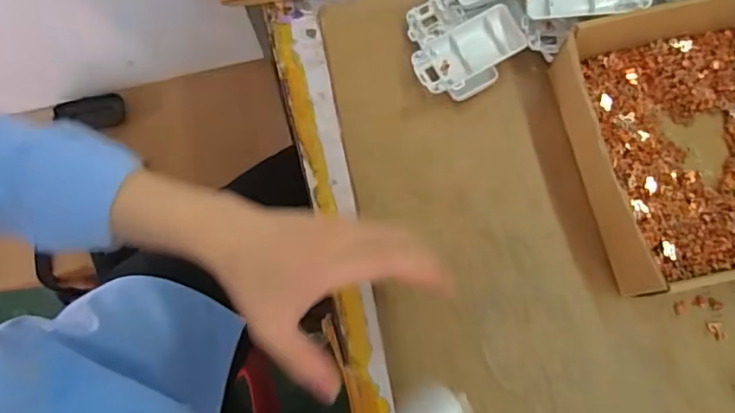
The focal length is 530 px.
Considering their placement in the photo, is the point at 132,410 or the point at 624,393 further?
the point at 132,410

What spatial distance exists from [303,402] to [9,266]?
504mm

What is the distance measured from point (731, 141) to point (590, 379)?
0.23 meters

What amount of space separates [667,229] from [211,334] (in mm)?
441

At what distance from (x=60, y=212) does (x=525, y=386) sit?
0.36m

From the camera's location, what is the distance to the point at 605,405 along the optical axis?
0.39m

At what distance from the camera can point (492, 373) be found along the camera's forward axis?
1.348 feet

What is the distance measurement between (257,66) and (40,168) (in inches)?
22.44

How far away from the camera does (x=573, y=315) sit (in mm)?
417

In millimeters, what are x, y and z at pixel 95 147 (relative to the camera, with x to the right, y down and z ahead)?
(-189, -41, 377)

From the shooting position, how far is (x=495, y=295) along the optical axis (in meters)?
0.43

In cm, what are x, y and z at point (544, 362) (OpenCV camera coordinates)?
(13.8, 12.1, 40.9)

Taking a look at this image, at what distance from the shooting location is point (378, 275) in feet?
1.05

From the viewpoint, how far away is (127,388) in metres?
0.47

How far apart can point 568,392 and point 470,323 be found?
0.09m

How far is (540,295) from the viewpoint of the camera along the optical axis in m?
0.42

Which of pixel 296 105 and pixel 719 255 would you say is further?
pixel 296 105

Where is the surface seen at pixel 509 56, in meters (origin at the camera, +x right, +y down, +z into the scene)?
(0.121, -0.128, 0.453)

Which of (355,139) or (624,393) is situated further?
(355,139)

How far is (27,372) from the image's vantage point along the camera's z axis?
1.344 feet

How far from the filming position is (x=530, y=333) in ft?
1.37
